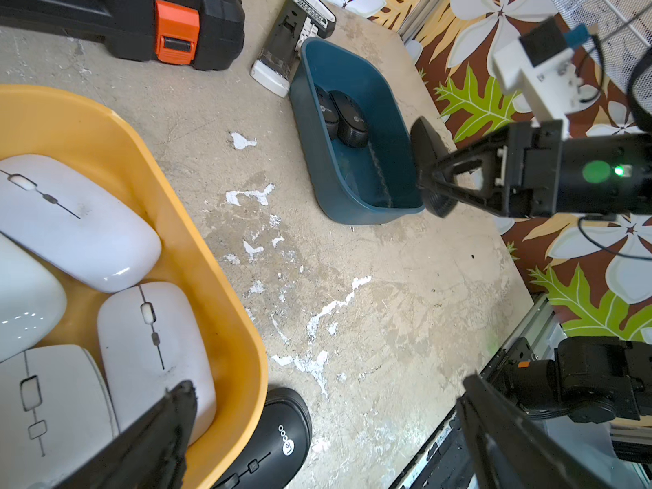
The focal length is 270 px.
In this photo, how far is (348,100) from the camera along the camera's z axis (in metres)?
0.422

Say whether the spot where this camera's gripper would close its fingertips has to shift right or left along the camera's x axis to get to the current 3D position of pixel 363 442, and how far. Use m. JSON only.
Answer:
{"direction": "right", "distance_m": 0.035}

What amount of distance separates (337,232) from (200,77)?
9.23 inches

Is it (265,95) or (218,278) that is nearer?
(218,278)

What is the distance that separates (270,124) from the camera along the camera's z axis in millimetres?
356

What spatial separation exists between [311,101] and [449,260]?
329mm

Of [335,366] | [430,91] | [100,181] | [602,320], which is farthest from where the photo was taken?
[430,91]

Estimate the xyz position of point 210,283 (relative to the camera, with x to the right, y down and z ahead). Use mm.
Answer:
(-82, 25, 199)

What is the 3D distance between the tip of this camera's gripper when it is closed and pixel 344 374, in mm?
210

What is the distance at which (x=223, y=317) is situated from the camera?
205 millimetres

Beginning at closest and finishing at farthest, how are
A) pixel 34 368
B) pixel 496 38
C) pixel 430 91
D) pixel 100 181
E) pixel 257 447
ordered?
pixel 34 368, pixel 257 447, pixel 100 181, pixel 496 38, pixel 430 91

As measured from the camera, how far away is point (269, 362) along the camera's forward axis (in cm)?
25.5

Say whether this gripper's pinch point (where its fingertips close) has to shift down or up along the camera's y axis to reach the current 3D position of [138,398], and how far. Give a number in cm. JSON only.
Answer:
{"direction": "down", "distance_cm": 4.2}

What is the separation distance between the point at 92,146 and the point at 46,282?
9.8cm

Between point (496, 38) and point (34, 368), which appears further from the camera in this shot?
point (496, 38)

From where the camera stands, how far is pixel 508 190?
0.646 ft

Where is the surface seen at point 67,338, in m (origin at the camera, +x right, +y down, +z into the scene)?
(-0.171, 0.058, 0.189)

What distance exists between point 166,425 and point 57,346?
15.1cm

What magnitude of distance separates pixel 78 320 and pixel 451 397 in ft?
1.318

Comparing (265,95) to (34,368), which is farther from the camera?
(265,95)

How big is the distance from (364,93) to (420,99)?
0.264m

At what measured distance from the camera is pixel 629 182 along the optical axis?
0.181 metres

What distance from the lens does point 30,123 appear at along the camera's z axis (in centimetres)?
18.5

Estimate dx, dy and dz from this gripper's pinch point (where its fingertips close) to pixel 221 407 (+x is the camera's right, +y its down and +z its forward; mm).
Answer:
(-79, 62, 107)

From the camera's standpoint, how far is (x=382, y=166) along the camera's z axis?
437 mm

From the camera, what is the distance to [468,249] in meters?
0.514

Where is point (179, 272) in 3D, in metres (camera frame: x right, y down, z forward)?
(-0.118, 0.021, 0.226)
